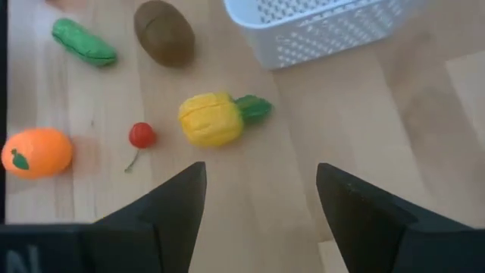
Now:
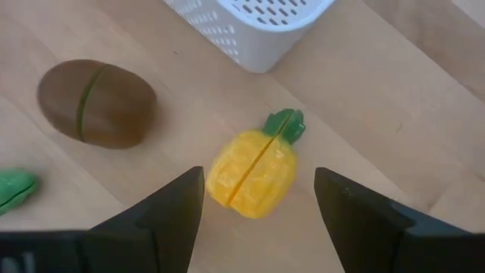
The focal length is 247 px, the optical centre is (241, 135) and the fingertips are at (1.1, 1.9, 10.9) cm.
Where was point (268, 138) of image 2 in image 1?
[228, 102]
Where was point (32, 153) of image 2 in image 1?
[123, 43]
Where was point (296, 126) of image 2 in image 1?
[258, 108]
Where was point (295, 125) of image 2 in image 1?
[257, 108]
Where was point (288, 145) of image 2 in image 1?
[238, 113]
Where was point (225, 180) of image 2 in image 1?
[187, 106]
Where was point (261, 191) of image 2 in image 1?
[199, 124]
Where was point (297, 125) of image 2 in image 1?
[259, 108]
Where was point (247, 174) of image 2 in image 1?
[199, 109]
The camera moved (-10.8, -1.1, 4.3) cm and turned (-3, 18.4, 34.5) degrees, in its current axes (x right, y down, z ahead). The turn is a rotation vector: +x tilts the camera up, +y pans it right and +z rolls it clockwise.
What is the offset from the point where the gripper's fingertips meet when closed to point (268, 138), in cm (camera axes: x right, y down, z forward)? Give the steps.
Match in image 1: (228, 102)
Lens distortion: small
Corrected for the turn = (228, 102) rotated by (3, -18.4, -34.5) degrees = (126, 125)
Shift in x = 126 - 268 = -142 px
Pixels from centre = 126 - 241 = -115 px
Depth = (focal length * move right - pixels from centre * move ahead) / shift = (247 * (-10.8) - (-115) * 4.3) / (-142) = (-2667.6 - (-494.5)) / (-142) = -2173.1 / (-142) = 15.3 cm
Right of the camera = (x - centre x) * depth / focal length = (268 - 241) * 15.3 / 247 = 1.7 cm
Down from the camera = (y - centre y) * depth / focal length = (138 - 135) * 15.3 / 247 = 0.2 cm
From the fingertips = (right, down, depth) - fingertips = (1.7, 0.2, 15.3) - (1.1, 1.9, 10.9) = (0.6, -1.7, 4.4) cm
Would the fingertips close on that exact spot? no
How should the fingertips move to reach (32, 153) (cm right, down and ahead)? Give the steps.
Match in image 1: (123, 43)
Lens distortion: small
Corrected for the turn = (123, 43) rotated by (3, -18.4, -34.5) degrees = (-46, 137)
Shift in x = -46 - 32 = -78 px
Pixels from centre = -46 - 241 = -287 px
Depth = (focal length * move right - pixels from centre * move ahead) / shift = (247 * (-10.8) - (-287) * 4.3) / (-78) = (-2667.6 - (-1234.1)) / (-78) = -1433.5 / (-78) = 18.4 cm
Right of the camera: about -15.8 cm
Down from the camera: about 1.4 cm
From the fingertips = (right, down, depth) - fingertips = (-15.8, 1.4, 18.4) - (1.1, 1.9, 10.9) = (-16.9, -0.5, 7.5) cm
Would the fingertips close on that exact spot? no
